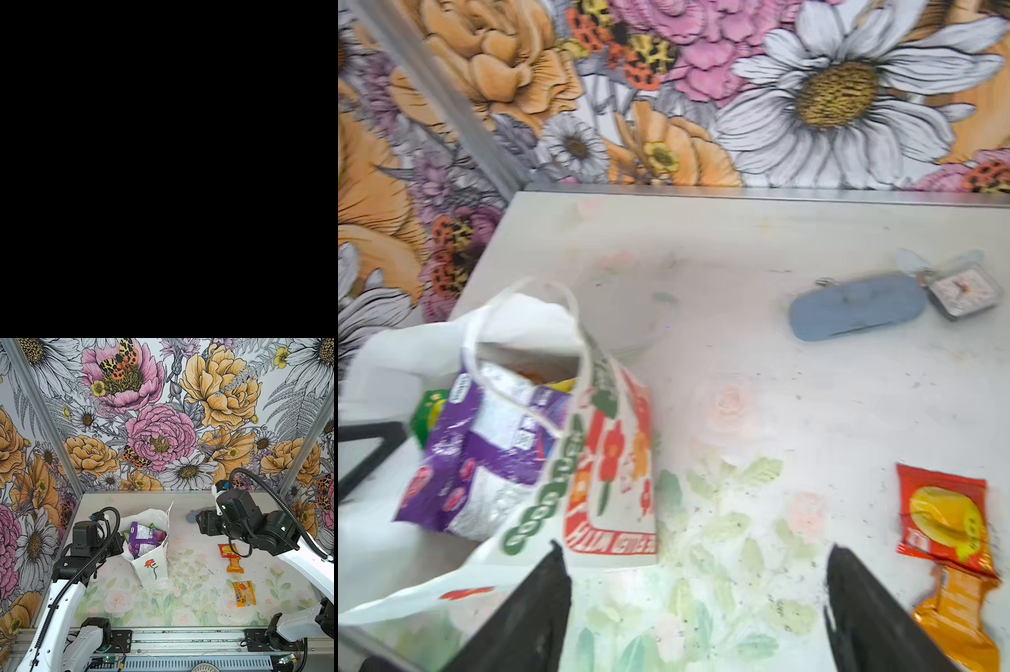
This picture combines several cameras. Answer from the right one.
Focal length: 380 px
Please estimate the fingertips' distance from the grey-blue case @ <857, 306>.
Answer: The gap between the jaw tips and the grey-blue case @ <857, 306> is about 16.8 inches.
